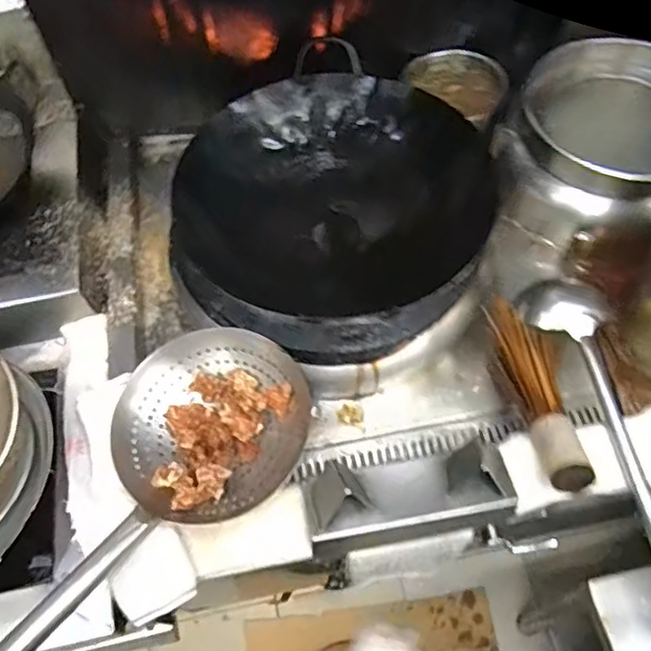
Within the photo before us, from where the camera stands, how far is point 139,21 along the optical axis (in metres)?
0.850

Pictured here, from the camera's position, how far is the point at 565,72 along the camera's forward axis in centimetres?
92.7

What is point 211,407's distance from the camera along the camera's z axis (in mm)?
771

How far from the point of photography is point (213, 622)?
1309mm

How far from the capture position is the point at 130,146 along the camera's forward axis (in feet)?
3.446

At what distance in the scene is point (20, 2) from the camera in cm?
81.5

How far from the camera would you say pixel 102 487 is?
2.512 feet

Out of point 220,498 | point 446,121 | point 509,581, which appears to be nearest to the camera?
point 220,498

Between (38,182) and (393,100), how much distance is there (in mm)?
530

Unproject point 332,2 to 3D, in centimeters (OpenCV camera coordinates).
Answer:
(1.0, -46.4, 85.9)

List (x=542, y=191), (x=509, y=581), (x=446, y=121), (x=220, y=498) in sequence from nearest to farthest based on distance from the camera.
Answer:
(x=220, y=498) < (x=446, y=121) < (x=542, y=191) < (x=509, y=581)

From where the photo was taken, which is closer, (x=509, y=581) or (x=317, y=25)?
(x=317, y=25)

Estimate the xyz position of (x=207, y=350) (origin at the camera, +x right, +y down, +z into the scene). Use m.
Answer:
(-0.157, 0.034, 0.797)

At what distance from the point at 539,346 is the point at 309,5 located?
1.868ft

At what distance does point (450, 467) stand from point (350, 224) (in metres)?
0.347

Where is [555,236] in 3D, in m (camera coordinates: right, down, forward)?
(0.367, -0.142, 0.955)

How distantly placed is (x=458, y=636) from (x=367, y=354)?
2.696ft

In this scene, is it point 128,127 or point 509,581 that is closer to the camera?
point 128,127

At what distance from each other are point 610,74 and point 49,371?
0.948 meters

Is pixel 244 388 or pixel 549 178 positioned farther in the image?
pixel 549 178

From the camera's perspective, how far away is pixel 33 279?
824 millimetres

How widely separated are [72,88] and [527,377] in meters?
0.805

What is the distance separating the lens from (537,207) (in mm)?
971
